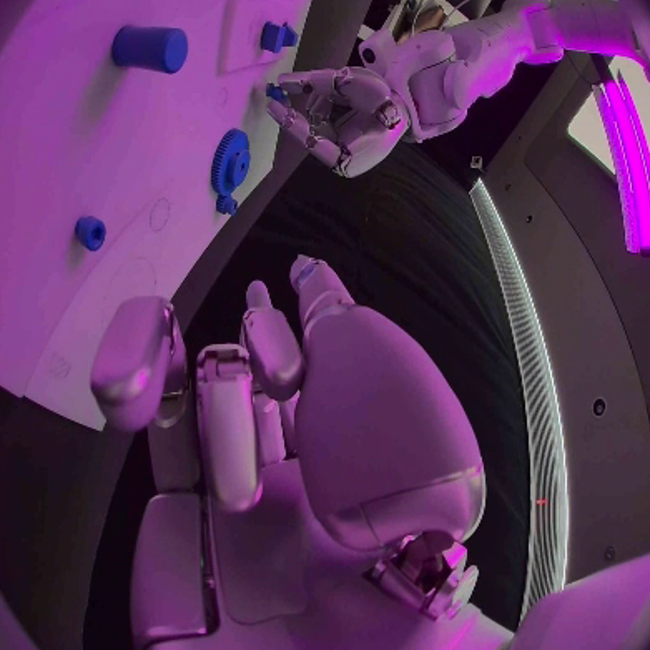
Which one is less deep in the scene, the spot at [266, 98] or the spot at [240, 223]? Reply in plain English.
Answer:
The spot at [266, 98], I think.
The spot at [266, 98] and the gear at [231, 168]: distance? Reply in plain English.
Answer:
About 10.0 centimeters, straight-line.
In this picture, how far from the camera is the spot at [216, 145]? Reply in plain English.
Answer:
Roughly 17.9 centimeters.
